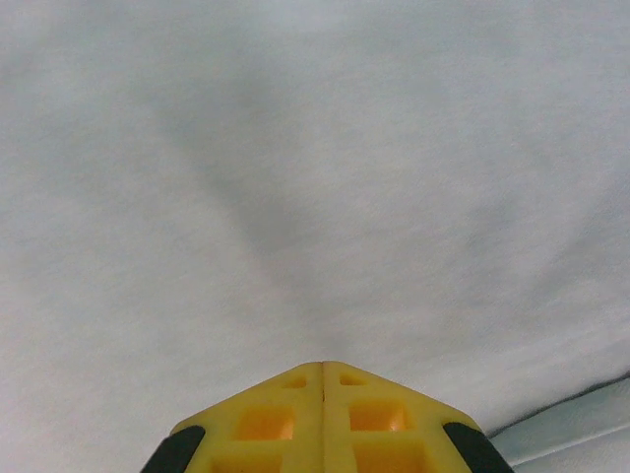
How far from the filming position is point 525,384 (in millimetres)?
164

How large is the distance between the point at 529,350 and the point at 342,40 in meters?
0.144

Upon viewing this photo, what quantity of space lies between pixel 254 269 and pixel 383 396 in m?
0.088

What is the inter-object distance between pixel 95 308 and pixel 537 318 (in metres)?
0.180

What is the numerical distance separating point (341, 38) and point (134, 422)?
176mm

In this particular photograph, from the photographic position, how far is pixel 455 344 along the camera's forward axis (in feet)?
0.522

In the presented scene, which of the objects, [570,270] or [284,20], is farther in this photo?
[570,270]

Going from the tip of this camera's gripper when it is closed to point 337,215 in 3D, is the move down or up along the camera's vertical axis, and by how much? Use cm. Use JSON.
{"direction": "up", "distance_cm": 4.3}

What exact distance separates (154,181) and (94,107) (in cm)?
3.2

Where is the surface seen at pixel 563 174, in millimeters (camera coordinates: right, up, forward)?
(93, 23, 144)

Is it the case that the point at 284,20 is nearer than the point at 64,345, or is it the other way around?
the point at 284,20

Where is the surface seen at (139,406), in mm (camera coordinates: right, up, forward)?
(-77, -73, 163)

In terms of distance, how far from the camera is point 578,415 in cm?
16.8

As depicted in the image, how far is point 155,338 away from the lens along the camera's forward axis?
0.156m

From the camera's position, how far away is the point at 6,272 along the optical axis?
0.149 metres

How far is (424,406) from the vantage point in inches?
2.71

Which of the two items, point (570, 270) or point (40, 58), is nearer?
point (40, 58)

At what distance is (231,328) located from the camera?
6.13 inches

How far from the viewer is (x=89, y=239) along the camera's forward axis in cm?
14.6

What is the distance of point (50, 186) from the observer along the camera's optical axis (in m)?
0.142

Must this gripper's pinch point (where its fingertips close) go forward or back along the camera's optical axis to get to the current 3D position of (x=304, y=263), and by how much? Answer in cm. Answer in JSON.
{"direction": "forward", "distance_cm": 5.7}

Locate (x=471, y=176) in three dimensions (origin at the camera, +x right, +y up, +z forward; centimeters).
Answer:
(5.7, 2.2, 14.4)

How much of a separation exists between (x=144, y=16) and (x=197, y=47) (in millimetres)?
20

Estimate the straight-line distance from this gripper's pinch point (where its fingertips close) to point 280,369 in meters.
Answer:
0.072

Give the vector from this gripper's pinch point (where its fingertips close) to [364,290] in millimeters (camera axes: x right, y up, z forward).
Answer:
(17, 14, 60)
